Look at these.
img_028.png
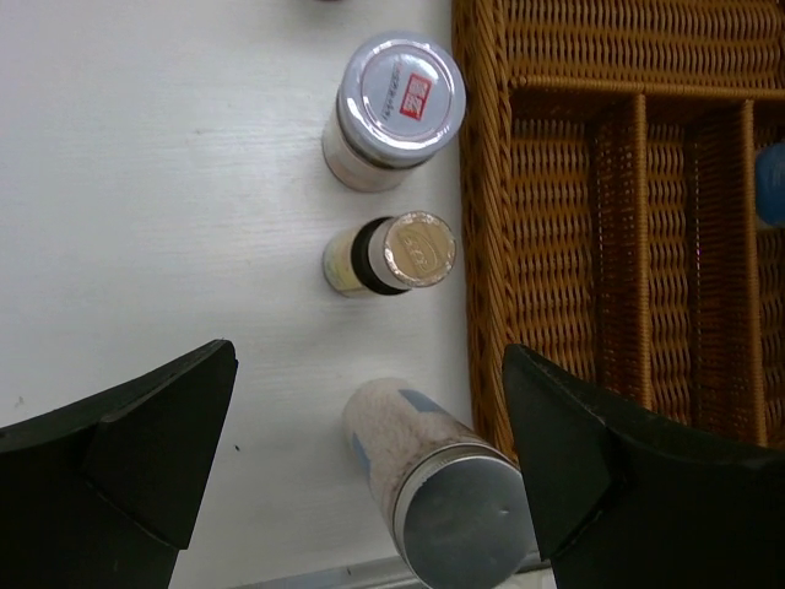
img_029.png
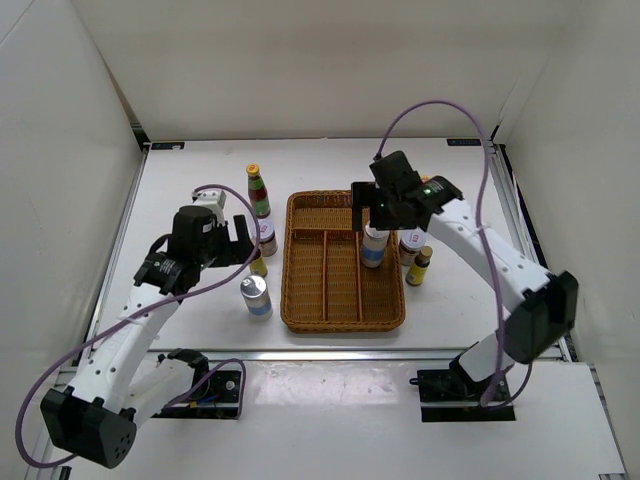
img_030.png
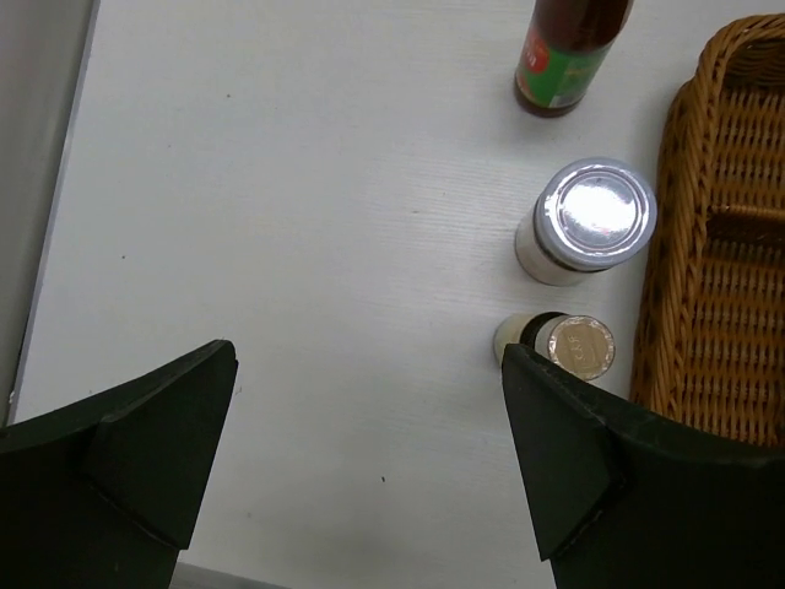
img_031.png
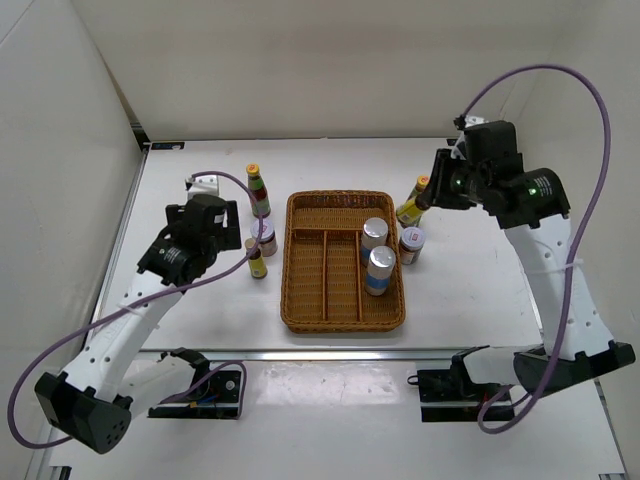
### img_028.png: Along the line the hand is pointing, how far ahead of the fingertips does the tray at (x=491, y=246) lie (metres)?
Around 0.120m.

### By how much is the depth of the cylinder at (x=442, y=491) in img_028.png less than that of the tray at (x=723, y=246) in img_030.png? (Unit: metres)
0.147m.

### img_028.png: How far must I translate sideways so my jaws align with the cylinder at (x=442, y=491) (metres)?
Right: 0.028m.

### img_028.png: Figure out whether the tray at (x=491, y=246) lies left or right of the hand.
Right.

